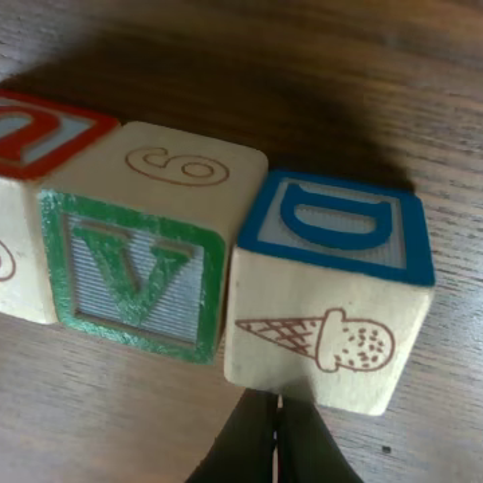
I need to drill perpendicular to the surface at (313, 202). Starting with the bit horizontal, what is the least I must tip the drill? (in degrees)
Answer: 0
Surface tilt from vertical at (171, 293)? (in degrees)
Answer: 89
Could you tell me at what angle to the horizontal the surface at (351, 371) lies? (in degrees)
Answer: 2
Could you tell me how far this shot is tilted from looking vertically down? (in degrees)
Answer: 37
